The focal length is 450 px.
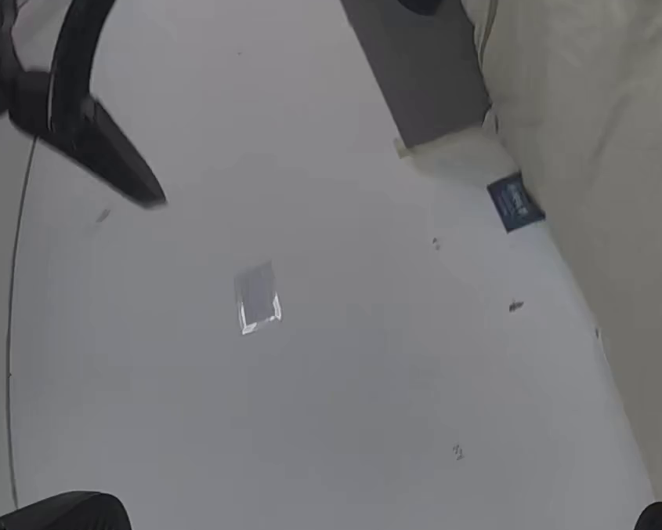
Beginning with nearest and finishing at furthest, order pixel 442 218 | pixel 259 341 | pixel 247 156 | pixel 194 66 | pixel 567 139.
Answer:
pixel 567 139, pixel 442 218, pixel 259 341, pixel 247 156, pixel 194 66

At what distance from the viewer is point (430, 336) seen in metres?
1.25

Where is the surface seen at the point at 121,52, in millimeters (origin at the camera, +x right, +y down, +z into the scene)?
(-1467, -1448, 2669)

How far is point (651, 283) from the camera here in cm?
57.2

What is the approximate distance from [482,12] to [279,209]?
1.03 m

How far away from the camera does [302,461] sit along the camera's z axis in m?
1.28

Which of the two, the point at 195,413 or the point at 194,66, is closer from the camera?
the point at 195,413

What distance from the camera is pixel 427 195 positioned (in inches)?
55.39

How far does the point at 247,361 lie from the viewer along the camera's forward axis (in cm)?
147.1

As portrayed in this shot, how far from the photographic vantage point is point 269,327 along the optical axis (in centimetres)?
148.1

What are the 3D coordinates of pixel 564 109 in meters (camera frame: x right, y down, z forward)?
(0.391, -0.271, 0.662)

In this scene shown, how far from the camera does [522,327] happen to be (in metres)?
1.15

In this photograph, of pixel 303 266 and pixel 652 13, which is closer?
pixel 652 13

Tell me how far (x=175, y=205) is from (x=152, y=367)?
0.69 metres

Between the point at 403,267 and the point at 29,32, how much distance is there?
4575 millimetres

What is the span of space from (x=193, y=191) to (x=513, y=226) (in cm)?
130.1

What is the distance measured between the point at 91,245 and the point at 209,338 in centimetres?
96.6

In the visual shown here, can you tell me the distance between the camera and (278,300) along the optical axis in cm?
150.1

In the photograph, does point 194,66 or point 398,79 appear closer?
point 398,79

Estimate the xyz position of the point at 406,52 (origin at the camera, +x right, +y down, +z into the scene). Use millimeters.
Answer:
(172, -517, 997)

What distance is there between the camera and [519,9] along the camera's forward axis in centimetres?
63.9

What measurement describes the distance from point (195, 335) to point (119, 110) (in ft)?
5.22

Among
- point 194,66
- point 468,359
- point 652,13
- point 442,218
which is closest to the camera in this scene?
point 652,13
